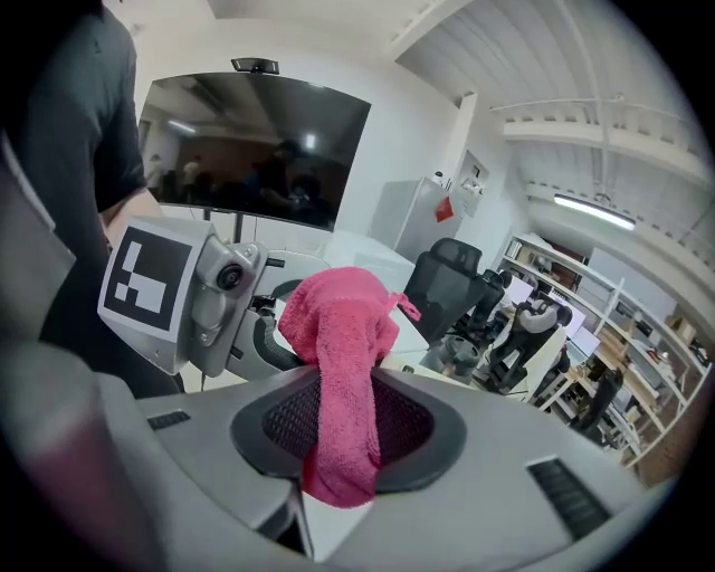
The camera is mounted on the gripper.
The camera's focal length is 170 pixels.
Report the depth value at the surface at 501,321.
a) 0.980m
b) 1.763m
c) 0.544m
b

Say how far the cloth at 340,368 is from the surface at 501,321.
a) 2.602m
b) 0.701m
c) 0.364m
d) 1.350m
a

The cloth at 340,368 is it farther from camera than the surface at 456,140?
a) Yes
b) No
b

